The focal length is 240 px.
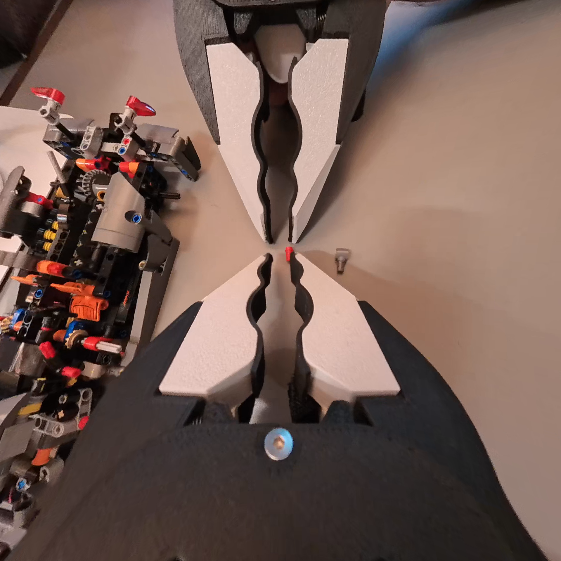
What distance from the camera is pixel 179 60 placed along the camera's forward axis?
23.2 cm

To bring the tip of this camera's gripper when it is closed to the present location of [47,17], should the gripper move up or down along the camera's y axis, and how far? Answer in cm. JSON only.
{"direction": "up", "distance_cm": 30.5}

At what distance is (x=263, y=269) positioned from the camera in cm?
11.8

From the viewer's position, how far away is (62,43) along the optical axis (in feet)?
0.888

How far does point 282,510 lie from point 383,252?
0.147 meters

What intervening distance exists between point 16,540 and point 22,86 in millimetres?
408

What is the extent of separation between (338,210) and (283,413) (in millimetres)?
140

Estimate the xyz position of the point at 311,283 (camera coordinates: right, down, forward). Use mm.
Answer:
(14, 1, 105)

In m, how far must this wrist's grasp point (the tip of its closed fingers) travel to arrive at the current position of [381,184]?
0.091

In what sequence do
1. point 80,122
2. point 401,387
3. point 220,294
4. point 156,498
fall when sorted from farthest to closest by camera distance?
1. point 80,122
2. point 220,294
3. point 401,387
4. point 156,498

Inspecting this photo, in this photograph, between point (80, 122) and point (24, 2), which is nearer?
point (80, 122)

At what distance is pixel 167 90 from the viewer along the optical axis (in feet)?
0.739

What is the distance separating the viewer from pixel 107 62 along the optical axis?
249mm

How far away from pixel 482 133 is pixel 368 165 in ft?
0.261

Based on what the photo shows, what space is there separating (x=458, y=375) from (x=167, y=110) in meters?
0.308

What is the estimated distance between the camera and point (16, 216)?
0.160 m

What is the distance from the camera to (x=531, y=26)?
0.178 m

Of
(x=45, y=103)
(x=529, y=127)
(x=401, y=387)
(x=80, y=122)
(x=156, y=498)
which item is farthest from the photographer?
(x=45, y=103)

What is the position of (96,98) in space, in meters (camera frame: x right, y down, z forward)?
(-0.187, -0.185, 0.238)

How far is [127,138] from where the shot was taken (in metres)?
0.174

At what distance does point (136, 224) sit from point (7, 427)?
119 mm

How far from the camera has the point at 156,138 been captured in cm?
17.0

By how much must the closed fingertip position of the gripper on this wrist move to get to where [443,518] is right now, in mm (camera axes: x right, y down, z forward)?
(28, 56, -112)

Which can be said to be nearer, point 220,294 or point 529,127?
point 220,294

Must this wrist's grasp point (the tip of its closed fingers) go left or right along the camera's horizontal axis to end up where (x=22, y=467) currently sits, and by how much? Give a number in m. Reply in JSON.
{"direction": "left", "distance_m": 0.154}

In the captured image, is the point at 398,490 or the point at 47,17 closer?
the point at 398,490

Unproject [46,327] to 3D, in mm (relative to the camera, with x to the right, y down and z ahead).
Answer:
(-139, 28, 140)
